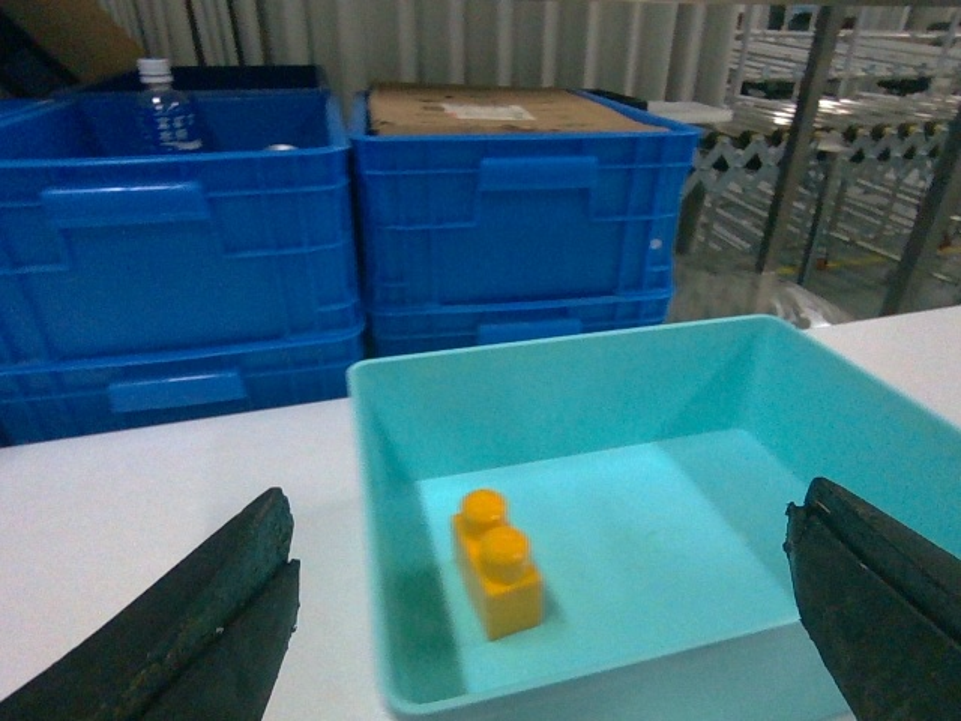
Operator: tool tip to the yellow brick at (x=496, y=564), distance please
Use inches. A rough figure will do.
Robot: 9
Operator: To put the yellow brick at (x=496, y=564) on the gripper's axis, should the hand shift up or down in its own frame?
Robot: down
